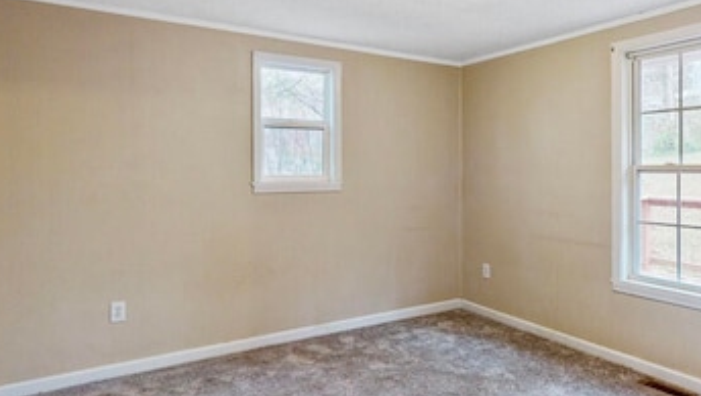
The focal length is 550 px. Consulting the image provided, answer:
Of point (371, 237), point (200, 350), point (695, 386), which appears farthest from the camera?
point (371, 237)

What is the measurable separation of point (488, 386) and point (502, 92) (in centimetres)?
238

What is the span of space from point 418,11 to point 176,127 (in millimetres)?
1805

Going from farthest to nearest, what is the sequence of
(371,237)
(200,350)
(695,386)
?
(371,237) > (200,350) > (695,386)

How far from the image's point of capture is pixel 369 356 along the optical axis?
3982 mm

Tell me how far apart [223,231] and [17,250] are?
1202 mm

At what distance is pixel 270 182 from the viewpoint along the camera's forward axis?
4.20 meters

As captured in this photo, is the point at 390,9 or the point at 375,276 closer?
the point at 390,9

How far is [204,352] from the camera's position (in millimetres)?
4007

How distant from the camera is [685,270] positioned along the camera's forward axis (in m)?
3.36

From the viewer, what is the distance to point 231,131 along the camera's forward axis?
4.02 meters

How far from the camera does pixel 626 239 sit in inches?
143

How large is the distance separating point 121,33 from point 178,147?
815mm

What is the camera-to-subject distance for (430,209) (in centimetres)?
501

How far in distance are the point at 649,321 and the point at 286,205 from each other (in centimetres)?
262

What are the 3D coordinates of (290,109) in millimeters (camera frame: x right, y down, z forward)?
(-452, -701, 4307)

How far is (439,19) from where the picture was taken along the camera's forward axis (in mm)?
3658

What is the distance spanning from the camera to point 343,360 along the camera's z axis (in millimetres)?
3915

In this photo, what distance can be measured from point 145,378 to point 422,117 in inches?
114

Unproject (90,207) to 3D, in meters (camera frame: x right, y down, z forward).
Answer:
(-1.59, 0.04, 3.60)

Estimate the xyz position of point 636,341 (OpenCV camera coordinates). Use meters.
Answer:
(1.88, 0.93, 3.58)

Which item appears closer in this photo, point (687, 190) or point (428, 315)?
point (687, 190)

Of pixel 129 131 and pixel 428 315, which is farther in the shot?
pixel 428 315
